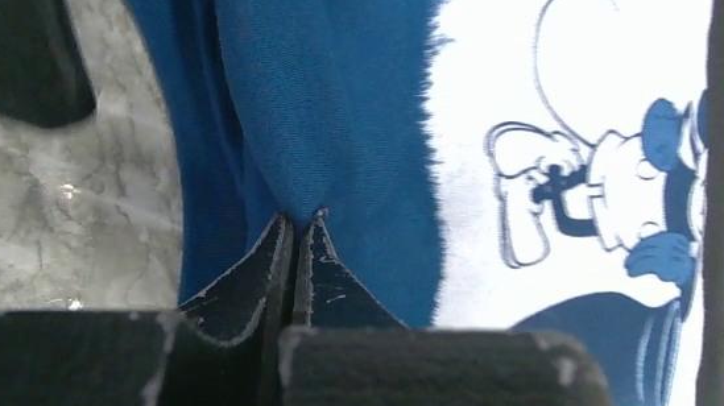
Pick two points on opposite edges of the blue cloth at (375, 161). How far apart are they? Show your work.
Actual size ~ 19.2 cm
Edge pixels: (175, 132), (703, 211)
Size in the image = sqrt((703 - 175)**2 + (211 - 132)**2) = 534 px
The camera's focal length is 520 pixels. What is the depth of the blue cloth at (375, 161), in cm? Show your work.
Depth = focal length * actual size / size in the image = 520 * 19.2 / 534 = 18.7 cm
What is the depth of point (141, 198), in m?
0.170
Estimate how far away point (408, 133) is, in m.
0.167
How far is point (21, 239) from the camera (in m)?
0.159
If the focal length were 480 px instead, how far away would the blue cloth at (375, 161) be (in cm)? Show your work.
Depth = focal length * actual size / size in the image = 480 * 19.2 / 534 = 17.3 cm
